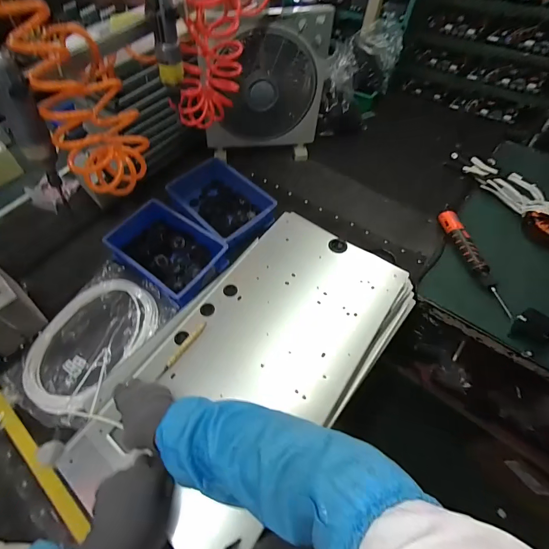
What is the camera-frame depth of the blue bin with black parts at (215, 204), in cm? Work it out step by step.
Edges: (190, 170), (258, 237)
Real size across the view: about 29.1 cm
Apparent size = sqrt((258 - 190)^2 + (237 - 170)^2) = 95 px
Focal length: about 320 px
Depth = focal length * real size / apparent size = 320 * 29.1 / 95 = 98.0 cm
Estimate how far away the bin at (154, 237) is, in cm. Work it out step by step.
Edges: (126, 219), (211, 282)
Real size across the view: about 29.2 cm
Apparent size = sqrt((211 - 126)^2 + (282 - 219)^2) = 106 px
Depth = focal length * real size / apparent size = 320 * 29.2 / 106 = 88.2 cm
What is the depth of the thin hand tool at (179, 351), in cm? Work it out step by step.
Edges: (205, 322), (158, 378)
Real size across the view: about 13.7 cm
Apparent size = sqrt((205 - 158)^2 + (378 - 322)^2) = 73 px
Depth = focal length * real size / apparent size = 320 * 13.7 / 73 = 60.1 cm
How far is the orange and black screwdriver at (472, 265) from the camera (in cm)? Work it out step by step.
Edges: (443, 211), (510, 321)
Real size across the view: about 33.1 cm
Apparent size = sqrt((510 - 443)^2 + (321 - 211)^2) = 129 px
Depth = focal length * real size / apparent size = 320 * 33.1 / 129 = 82.1 cm
